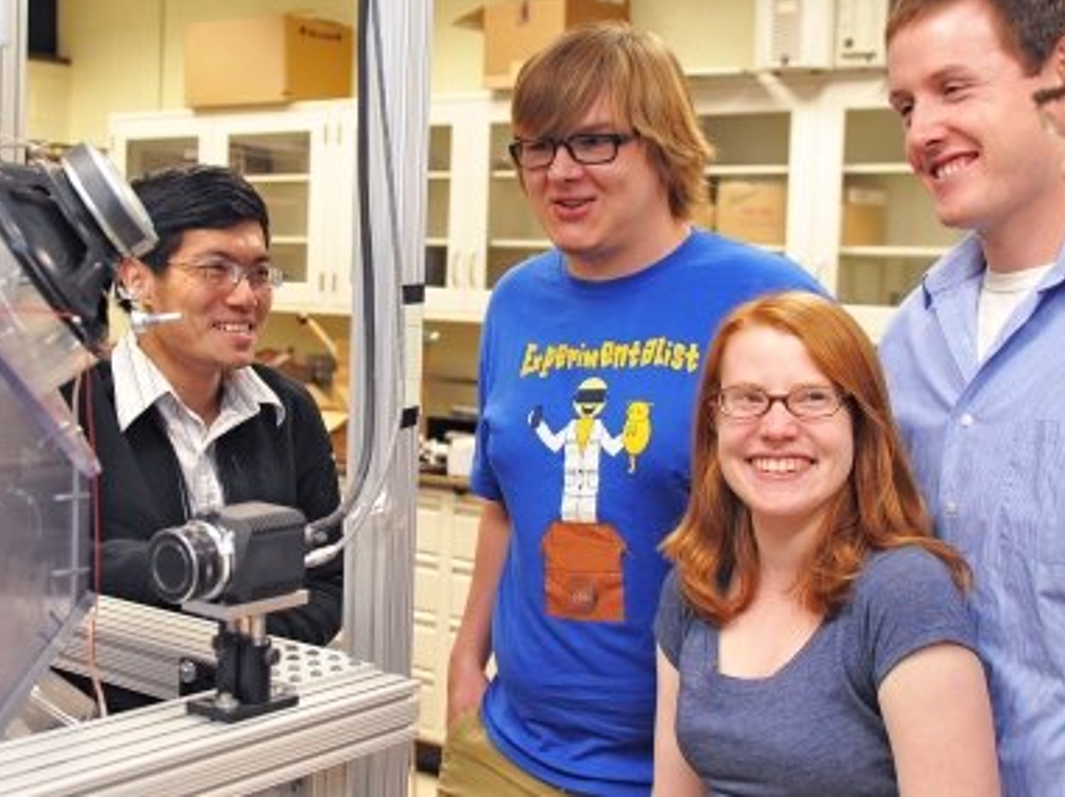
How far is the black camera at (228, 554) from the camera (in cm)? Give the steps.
Edge pixels: (148, 568), (310, 545)
Actual size ≈ 11.9 cm
Apparent size = √((310 − 148)² + (568 − 545)²) = 164 px
Focal length ≈ 1470 px
Depth = focal length × actual size / apparent size = 1470 × 11.9 / 164 = 106.7 cm
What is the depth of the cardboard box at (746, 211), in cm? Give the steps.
Edge pixels: (713, 212), (787, 212)
Actual size ≈ 20.4 cm
Apparent size = 787 − 713 = 74 px
Depth = focal length × actual size / apparent size = 1470 × 20.4 / 74 = 405.2 cm
